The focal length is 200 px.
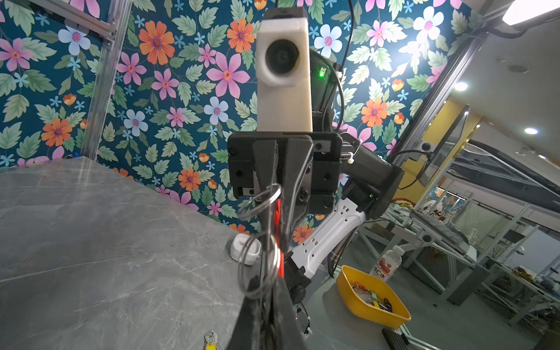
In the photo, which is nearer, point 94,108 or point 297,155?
point 297,155

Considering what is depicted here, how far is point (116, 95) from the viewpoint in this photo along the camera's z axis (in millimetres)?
694

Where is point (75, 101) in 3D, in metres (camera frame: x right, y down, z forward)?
(-0.613, -0.225, 0.620)

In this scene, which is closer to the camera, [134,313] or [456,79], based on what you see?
[134,313]

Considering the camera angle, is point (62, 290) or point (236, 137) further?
point (62, 290)

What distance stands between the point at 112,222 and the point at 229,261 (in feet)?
1.072

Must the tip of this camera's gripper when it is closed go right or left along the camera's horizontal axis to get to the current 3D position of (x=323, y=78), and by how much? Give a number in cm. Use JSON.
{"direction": "right", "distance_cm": 6.1}

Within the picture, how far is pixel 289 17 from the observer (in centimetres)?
12.4

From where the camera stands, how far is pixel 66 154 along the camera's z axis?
2.177ft

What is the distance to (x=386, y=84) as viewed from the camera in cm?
65.1

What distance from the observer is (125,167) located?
0.761m

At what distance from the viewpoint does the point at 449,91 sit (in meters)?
0.635

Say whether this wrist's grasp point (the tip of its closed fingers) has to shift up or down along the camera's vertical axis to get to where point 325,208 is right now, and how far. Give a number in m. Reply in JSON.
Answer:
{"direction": "up", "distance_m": 0.023}

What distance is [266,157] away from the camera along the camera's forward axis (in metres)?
0.151

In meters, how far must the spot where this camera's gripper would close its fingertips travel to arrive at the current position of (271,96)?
0.126

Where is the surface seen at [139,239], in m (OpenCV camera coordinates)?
(-0.335, 0.151, 0.509)

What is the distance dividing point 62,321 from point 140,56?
699 mm

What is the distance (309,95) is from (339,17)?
2.082ft

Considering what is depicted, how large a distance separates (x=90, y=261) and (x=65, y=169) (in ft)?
1.178

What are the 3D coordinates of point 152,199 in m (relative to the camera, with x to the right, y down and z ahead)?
(-0.392, 0.072, 0.662)

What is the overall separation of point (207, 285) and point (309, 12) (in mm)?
790

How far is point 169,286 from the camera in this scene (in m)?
0.441

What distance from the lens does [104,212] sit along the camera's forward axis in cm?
52.6

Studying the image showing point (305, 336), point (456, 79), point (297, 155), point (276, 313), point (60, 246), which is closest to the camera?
point (276, 313)

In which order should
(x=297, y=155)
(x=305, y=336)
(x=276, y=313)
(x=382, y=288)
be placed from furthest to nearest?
(x=382, y=288) > (x=305, y=336) > (x=297, y=155) > (x=276, y=313)

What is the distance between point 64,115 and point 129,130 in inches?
6.57

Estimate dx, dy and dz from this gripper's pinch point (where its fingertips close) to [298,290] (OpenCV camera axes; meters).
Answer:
(0.068, 0.192, 0.353)
